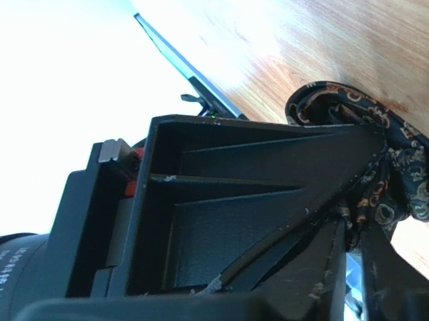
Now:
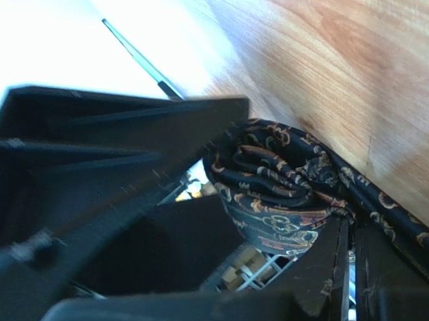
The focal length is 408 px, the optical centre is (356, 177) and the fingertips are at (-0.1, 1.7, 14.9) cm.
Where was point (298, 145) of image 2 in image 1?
[394, 135]
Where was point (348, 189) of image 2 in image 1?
out of view
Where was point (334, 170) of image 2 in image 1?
[427, 165]
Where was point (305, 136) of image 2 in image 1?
[404, 126]
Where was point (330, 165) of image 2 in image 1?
[423, 161]
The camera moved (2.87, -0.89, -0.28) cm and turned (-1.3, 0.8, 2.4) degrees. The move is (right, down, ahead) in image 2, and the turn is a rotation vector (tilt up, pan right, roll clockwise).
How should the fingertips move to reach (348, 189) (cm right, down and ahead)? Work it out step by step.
In image 1: out of view, so can't triangulate
Estimated depth ≈ 13.8 cm
Right of the camera = (x − centre x) × depth / focal length = (348 − 356) × 13.8 / 408 = -0.3 cm
Down from the camera = (y − centre y) × depth / focal length = (189 − 177) × 13.8 / 408 = 0.4 cm
Offset = (right, down, depth) − fingertips = (-0.3, 0.4, 13.8) − (-0.1, 1.7, 14.9) = (-0.2, -1.3, -1.1) cm
Between the fingers? maybe
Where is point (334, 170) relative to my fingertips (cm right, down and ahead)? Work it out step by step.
In image 1: (427, 165)
Lens distortion: small
Without the rotation = (427, 165) rotated by (1.3, -0.8, -2.4) degrees = (420, 153)
Disparity in x = 420 − 334 = 86 px
Pixels from centre = 420 − 356 = 64 px
Depth = (focal length × move right − pixels from centre × move ahead) / disparity = (408 × 2.87 − 64 × (-0.28)) / 86 = (1170.96 − (-17.92)) / 86 = 1188.88 / 86 = 13.8 cm
Right of the camera = (x − centre x) × depth / focal length = (334 − 356) × 13.8 / 408 = -0.7 cm
Down from the camera = (y − centre y) × depth / focal length = (170 − 177) × 13.8 / 408 = -0.2 cm
Offset = (right, down, depth) − fingertips = (-0.7, -0.2, 13.8) − (-0.1, 1.7, 14.9) = (-0.6, -1.9, -1.1) cm
Between the fingers? no
